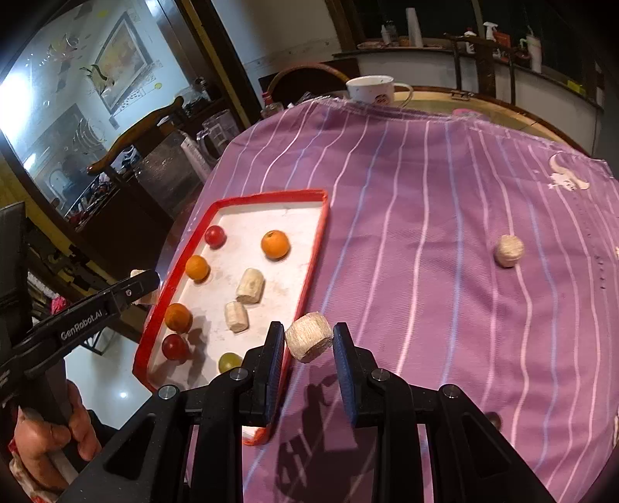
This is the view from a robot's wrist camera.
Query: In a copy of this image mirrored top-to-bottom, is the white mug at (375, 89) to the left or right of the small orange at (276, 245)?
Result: right
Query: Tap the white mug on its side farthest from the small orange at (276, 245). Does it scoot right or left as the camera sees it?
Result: left
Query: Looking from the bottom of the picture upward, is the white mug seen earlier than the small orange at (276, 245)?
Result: no
